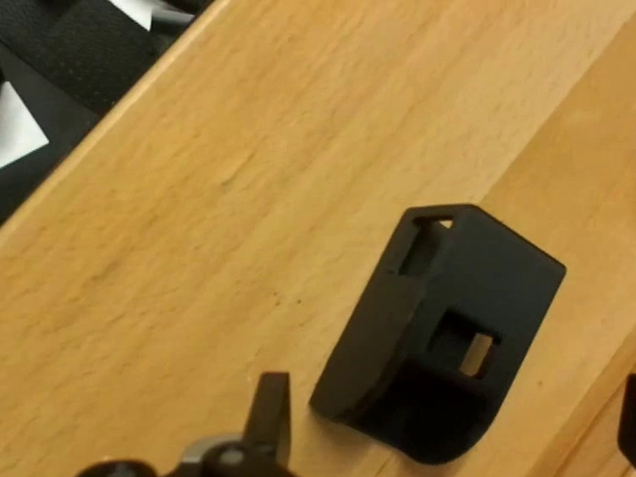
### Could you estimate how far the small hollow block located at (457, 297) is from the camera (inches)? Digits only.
7.5

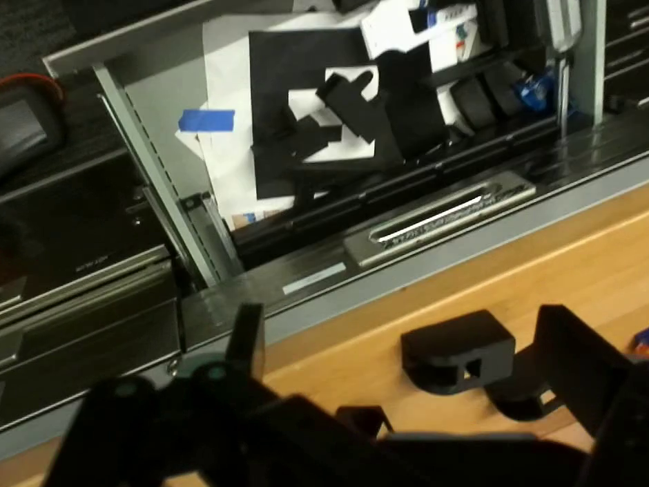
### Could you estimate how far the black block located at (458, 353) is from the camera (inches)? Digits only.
16.0

